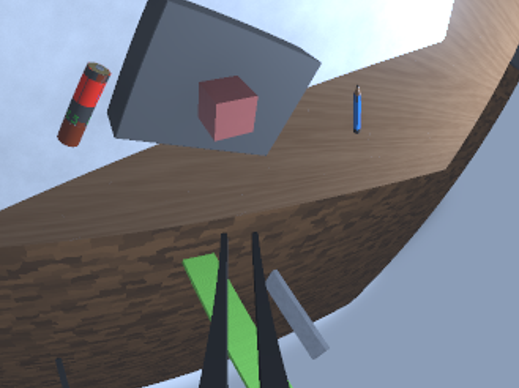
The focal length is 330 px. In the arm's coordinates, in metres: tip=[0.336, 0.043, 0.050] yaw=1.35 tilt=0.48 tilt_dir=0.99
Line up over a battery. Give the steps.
Battery: at (82, 103)
Spot straight below the gripper: (151, 87)
Offset right in the picture ≈ -0.053 m
Offset up in the picture ≈ -0.007 m
Picture right, in the arm's axes = (cos(yaw), sin(yaw)) = (cos(1.35), sin(1.35)) = (0.219, 0.976)
Picture up, in the arm's axes = (-sin(yaw), cos(yaw)) = (-0.976, 0.219)
Move = offset right · picture right + offset up · picture up = -0.053 · (0.219, 0.976) + (-0.007) · (-0.976, 0.219) = (-0.005, -0.053) m
Goal = tip + move = (0.336, 0.043) + (-0.005, -0.053) = (0.331, -0.010) m
Length of the move = √((-0.005)² + (-0.053)²) = 0.053 m
Lined up before the move (within 0.02 m)? 0.053 ≥ 0.02, so no
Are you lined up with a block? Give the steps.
Block: at (226, 108)
Spot straight below the gripper: (151, 87)
Offset right in the picture ≈ 0.044 m
Offset up in the picture ≈ -0.013 m
Picture right, in the arm's axes = (cos(yaw), sin(yaw)) = (cos(1.35), sin(1.35)) = (0.219, 0.976)
Picture up, in the arm's axes = (-sin(yaw), cos(yaw)) = (-0.976, 0.219)
Move = offset right · picture right + offset up · picture up = 0.044 · (0.219, 0.976) + (-0.013) · (-0.976, 0.219) = (0.022, 0.040) m
Goal = tip + move = (0.336, 0.043) + (0.022, 0.040) = (0.358, 0.083) m
Length of the move = √(0.022² + 0.040²) = 0.046 m
Lined up (within 0.02 m)? 0.046 ≥ 0.02, so no
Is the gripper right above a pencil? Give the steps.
Pencil: at (357, 109)
Spot straight below the gripper: (151, 87)
Offset right in the picture ≈ 0.269 m
Offset up in the picture ≈ -0.133 m
Picture right, in the arm's axes = (cos(yaw), sin(yaw)) = (cos(1.35), sin(1.35)) = (0.219, 0.976)
Picture up, in the arm's axes = (-sin(yaw), cos(yaw)) = (-0.976, 0.219)
Move = offset right · picture right + offset up · picture up = 0.269 · (0.219, 0.976) + (-0.133) · (-0.976, 0.219) = (0.189, 0.233) m
Goal = tip + move = (0.336, 0.043) + (0.189, 0.233) = (0.525, 0.276) m
Length of the move = √(0.189² + 0.233²) = 0.300 m
Lined up (within 0.02 m)? 0.300 ≥ 0.02, so no
